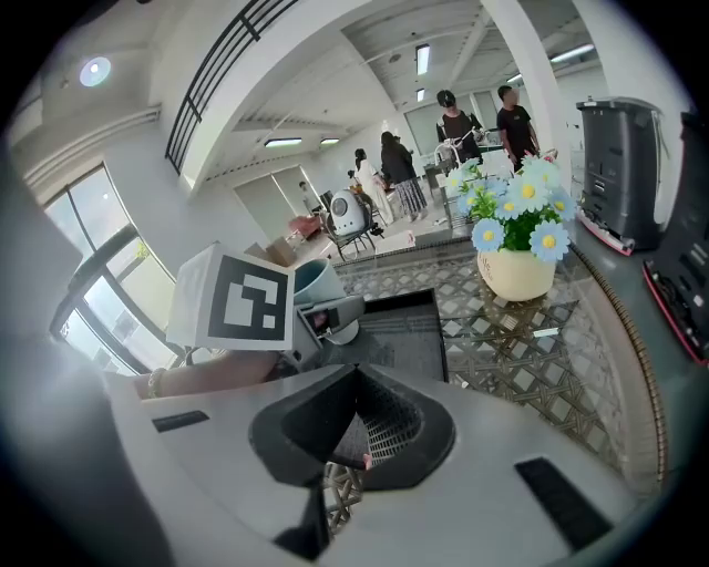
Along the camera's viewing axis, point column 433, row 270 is 32.0 cm out.
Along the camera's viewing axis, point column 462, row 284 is 26.3 cm out.
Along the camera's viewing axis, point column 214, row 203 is 279.7 cm out.
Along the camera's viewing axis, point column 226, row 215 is 304.5 cm out.
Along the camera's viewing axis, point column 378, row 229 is 163.9 cm out.
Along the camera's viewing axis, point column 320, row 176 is 509.9 cm out.
